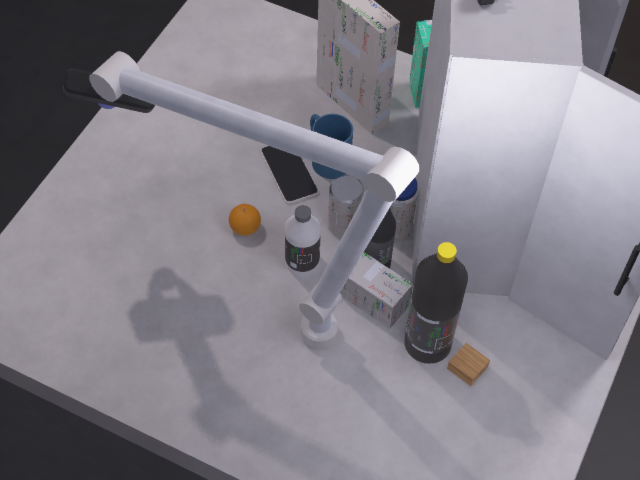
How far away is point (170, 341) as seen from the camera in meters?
2.062

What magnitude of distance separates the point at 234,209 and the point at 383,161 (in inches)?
26.30

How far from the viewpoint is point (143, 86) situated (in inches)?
66.02

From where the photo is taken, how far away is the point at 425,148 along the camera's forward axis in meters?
2.031

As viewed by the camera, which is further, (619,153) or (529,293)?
(529,293)

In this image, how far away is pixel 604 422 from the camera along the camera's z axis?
264.4 centimetres

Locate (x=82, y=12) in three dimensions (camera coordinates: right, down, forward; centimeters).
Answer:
(-71.1, -68.1, 335.7)

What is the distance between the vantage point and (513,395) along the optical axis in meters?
2.014

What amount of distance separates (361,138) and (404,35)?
108.1cm

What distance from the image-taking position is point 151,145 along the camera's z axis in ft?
7.599

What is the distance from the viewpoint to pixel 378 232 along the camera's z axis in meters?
2.029

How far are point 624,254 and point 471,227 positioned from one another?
0.272 metres

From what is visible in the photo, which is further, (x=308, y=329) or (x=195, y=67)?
(x=195, y=67)

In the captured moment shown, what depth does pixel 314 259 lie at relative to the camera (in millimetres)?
2114

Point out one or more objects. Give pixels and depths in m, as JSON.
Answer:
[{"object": "can", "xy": [343, 203], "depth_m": 2.099}]

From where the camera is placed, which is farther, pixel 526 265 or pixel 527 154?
pixel 526 265

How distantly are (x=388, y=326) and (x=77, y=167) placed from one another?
28.40 inches

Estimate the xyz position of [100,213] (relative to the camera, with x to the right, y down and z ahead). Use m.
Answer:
(-0.435, -0.052, 2.218)
